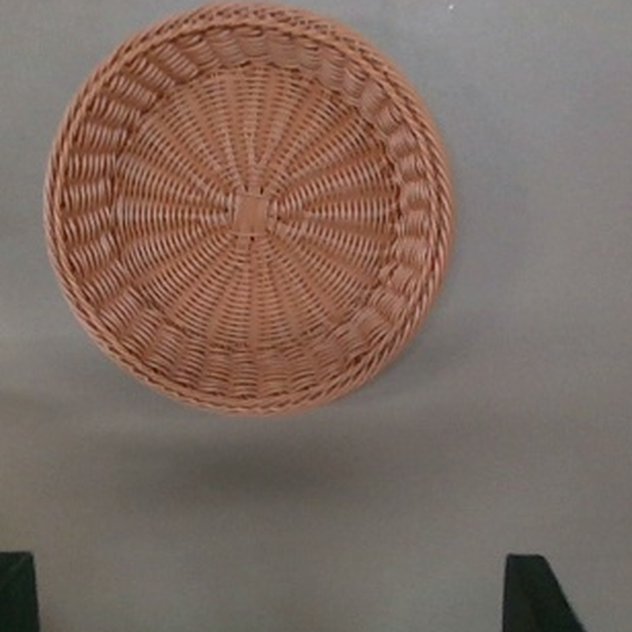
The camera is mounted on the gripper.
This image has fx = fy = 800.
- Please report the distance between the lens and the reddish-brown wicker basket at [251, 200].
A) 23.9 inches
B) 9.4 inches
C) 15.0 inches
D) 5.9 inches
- A
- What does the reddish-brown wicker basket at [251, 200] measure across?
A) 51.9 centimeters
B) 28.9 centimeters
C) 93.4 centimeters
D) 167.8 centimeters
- B
